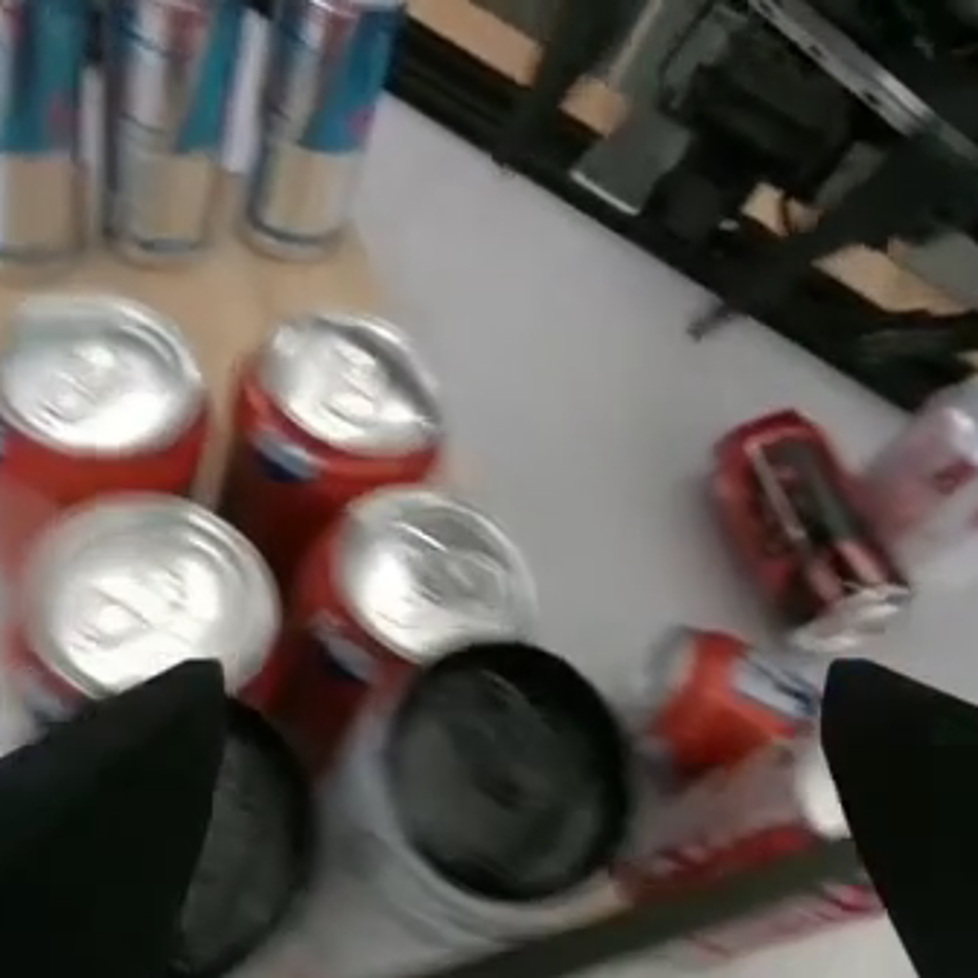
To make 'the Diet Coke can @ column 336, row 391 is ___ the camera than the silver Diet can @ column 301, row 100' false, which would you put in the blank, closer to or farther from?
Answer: farther from
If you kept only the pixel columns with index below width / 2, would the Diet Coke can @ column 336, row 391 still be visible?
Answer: yes
